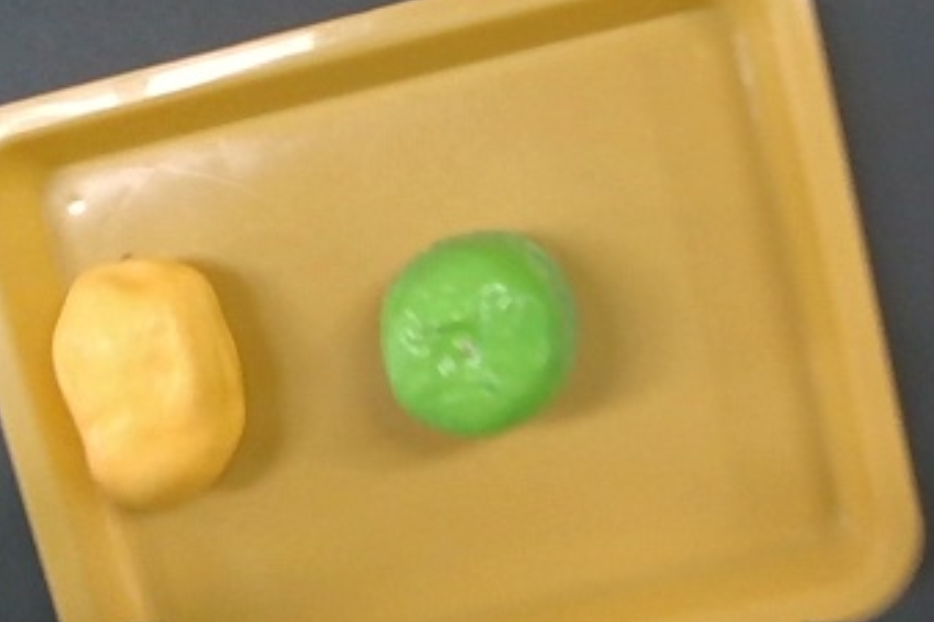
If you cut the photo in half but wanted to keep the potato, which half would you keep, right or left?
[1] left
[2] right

1

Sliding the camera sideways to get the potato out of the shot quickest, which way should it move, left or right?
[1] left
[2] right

2

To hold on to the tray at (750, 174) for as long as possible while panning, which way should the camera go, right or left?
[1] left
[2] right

2

